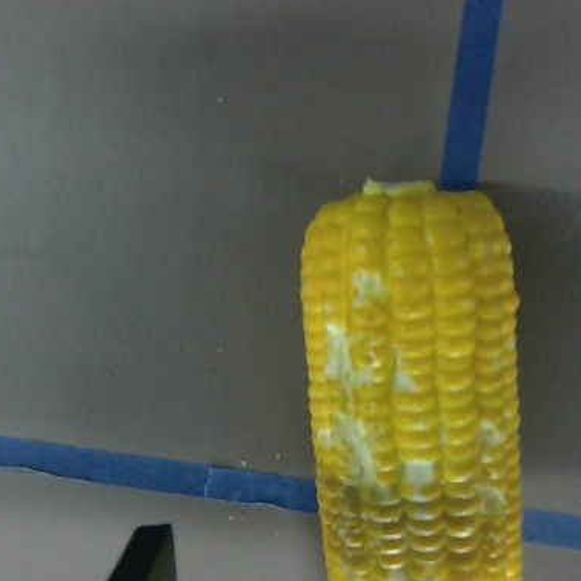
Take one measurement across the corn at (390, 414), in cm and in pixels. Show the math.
True span ≈ 4.7 cm
Endpoints: (311, 416), (517, 412)
Span in the image = √((517 - 311)² + (416 - 412)²) = 206 px
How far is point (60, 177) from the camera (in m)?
0.193
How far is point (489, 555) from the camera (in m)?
0.156
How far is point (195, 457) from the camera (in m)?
0.201
